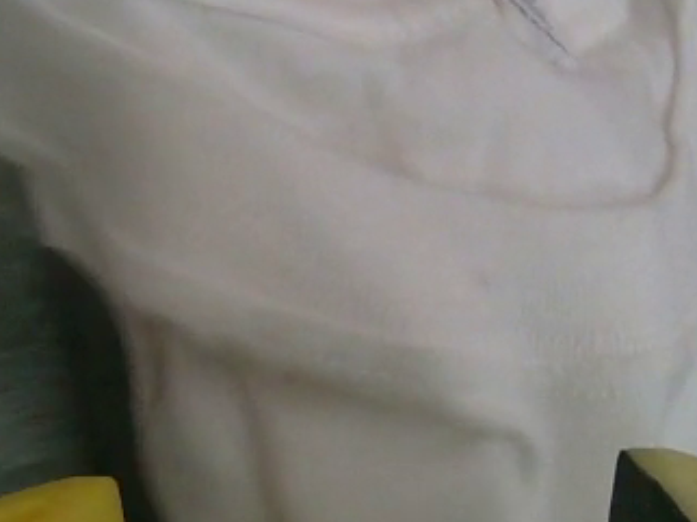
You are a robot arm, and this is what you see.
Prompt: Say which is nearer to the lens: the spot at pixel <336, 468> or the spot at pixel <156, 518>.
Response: the spot at pixel <336, 468>

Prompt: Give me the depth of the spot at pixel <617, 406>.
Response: around 124 millimeters

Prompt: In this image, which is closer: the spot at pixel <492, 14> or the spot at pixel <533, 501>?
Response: the spot at pixel <533, 501>

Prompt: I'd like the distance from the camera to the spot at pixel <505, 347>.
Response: around 110 millimeters

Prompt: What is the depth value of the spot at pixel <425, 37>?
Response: around 121 millimeters

